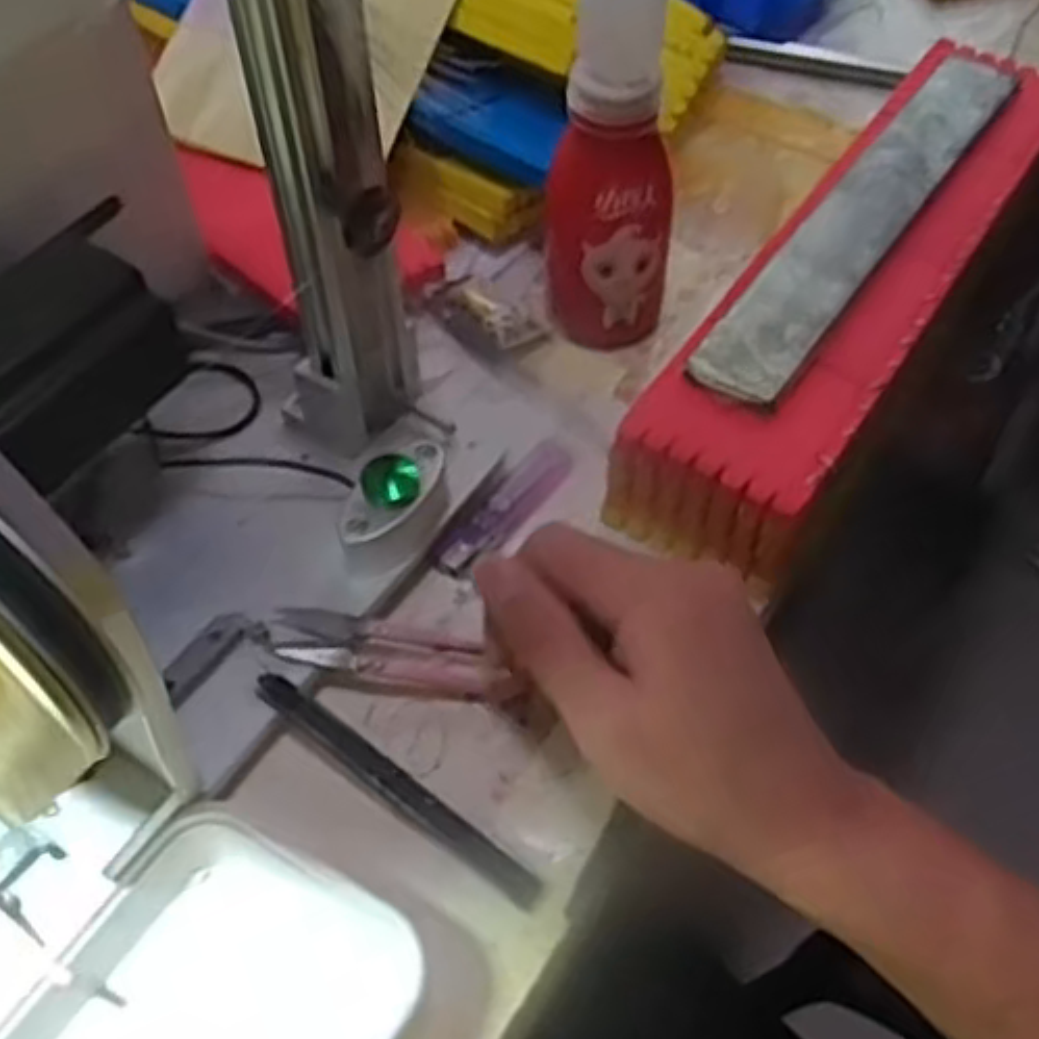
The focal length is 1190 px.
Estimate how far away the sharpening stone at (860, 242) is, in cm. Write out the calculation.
Endpoints: (981, 59), (719, 396)
Actual span ≈ 19.2 cm
Span in pixels = √((981 - 719)² + (396 - 59)²) = 427 px
Distance from the camera = focal length · actual span / span in pixels = 1190 · 19.2 / 427 = 53.5 cm
